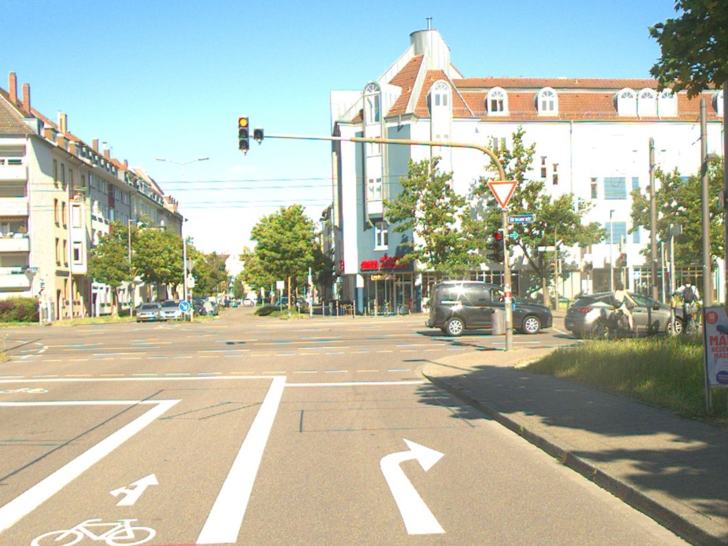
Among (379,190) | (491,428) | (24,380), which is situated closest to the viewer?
(491,428)

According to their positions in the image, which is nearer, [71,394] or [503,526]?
[503,526]

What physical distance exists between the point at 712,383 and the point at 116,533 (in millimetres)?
7085

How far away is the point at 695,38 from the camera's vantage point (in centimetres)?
845

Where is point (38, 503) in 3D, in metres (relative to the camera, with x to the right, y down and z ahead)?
(-2.56, 1.73, 8.32)

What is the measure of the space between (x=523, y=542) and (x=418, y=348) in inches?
921

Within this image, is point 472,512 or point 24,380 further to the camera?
point 24,380

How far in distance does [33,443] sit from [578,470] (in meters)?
6.36

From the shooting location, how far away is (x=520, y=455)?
10074 millimetres

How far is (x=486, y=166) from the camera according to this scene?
72.2 metres

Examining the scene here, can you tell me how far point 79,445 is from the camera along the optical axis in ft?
38.4

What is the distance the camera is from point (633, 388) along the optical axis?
14.3 metres

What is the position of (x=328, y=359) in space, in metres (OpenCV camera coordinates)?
(-0.89, 2.12, 26.35)

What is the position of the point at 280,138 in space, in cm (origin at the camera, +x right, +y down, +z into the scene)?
(-220, -340, 2765)

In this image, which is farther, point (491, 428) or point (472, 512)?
point (491, 428)

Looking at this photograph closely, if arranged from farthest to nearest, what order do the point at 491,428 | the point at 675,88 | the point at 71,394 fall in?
the point at 71,394 > the point at 491,428 > the point at 675,88

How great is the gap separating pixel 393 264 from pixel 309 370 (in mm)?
52602

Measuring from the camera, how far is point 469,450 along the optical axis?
34.6 feet

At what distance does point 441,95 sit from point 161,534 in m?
70.6

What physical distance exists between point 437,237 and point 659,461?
181 ft

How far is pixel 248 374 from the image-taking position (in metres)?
22.5

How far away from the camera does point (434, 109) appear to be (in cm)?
7573

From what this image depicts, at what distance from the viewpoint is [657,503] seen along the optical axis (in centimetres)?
718
